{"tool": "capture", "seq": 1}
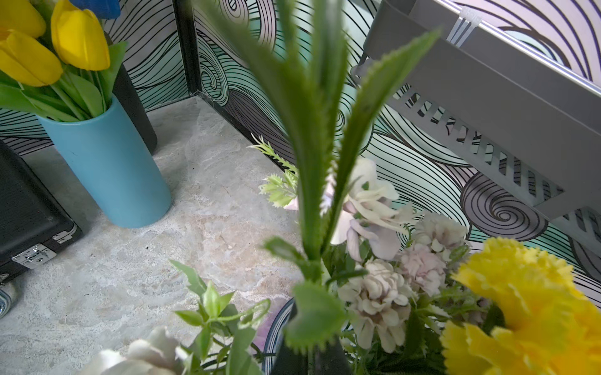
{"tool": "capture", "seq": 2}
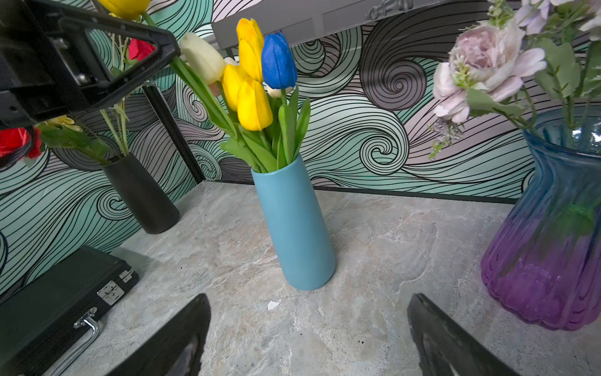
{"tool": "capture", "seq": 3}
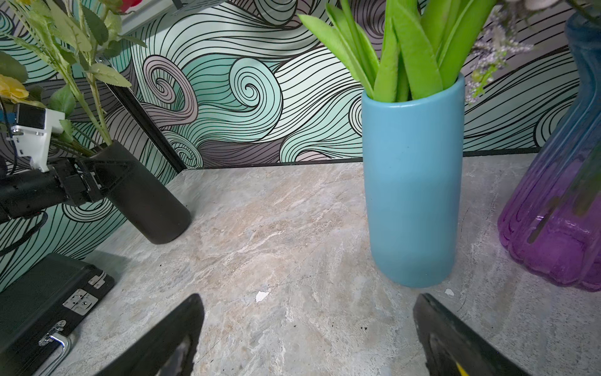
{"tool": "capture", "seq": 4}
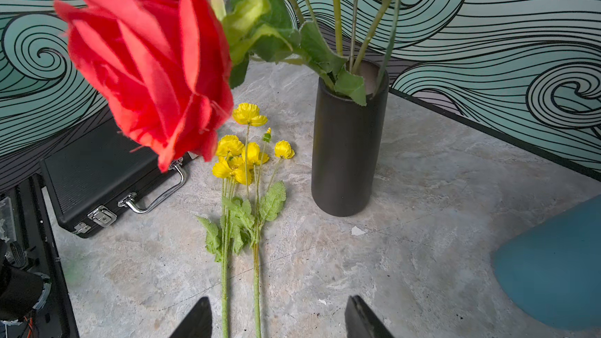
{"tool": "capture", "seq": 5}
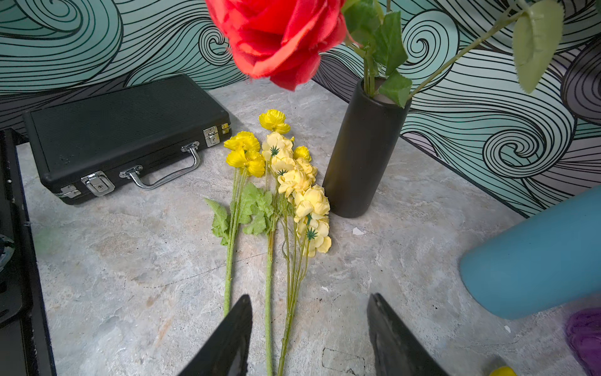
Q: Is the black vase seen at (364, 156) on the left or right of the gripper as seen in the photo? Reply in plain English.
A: For alignment with the black vase seen at (364, 156), the direction of travel is right.
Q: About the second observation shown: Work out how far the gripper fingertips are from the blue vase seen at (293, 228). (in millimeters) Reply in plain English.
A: From the end effector fingertips to the blue vase seen at (293, 228) it is 196mm.
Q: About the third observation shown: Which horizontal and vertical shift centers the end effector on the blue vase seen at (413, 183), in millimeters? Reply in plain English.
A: The end effector points straight at the blue vase seen at (413, 183) after shifting 91mm right and 10mm up.
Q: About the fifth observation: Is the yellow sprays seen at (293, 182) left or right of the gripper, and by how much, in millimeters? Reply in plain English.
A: The left/right gap between the gripper fingers and the yellow sprays seen at (293, 182) measures 25mm left.
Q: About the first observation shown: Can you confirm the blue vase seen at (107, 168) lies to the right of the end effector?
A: No
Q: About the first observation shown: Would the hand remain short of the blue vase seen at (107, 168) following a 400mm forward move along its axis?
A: No
